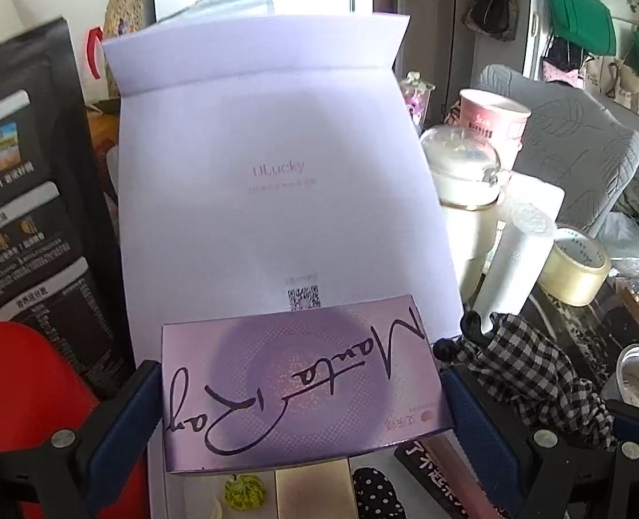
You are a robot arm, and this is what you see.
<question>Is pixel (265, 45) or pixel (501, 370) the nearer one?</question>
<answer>Pixel (501, 370)</answer>
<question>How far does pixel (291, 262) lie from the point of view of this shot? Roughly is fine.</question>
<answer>9 in</answer>
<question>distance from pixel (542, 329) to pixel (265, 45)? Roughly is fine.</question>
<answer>14 in</answer>
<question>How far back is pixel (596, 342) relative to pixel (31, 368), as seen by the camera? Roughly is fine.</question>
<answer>8 in</answer>
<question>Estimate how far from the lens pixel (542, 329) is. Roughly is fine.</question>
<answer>12 in</answer>
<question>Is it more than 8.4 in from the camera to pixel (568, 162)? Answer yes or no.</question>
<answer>Yes</answer>
